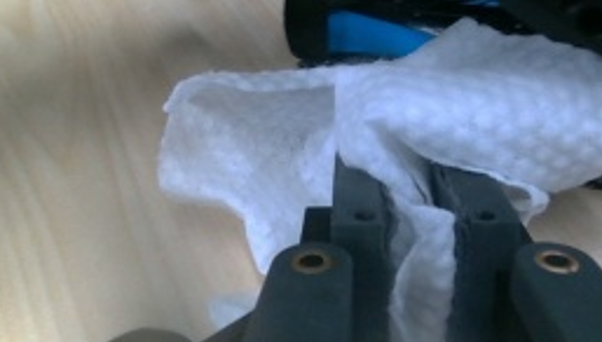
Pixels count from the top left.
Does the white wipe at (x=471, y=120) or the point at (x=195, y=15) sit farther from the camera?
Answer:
the point at (x=195, y=15)
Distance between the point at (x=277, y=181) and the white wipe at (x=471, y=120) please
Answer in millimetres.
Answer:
approx. 40mm
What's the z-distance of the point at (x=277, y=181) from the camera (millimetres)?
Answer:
approx. 99mm
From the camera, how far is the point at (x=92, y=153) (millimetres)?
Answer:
approx. 157mm
